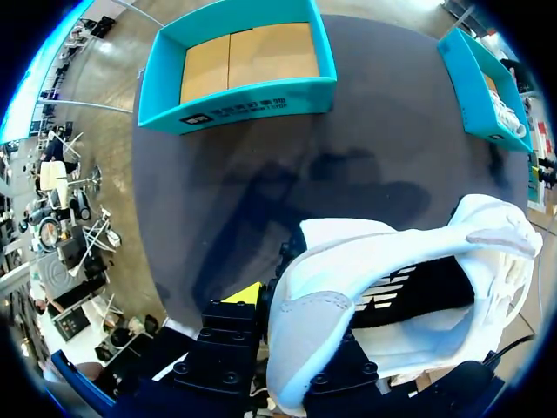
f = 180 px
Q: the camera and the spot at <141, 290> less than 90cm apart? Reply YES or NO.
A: NO
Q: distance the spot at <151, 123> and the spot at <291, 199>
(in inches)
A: 13.0in
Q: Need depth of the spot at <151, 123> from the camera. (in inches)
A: 10.4in
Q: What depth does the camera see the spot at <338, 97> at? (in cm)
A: 31.7cm
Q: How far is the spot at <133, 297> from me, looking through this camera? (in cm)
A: 184.1cm
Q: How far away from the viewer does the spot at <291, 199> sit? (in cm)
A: 38.4cm
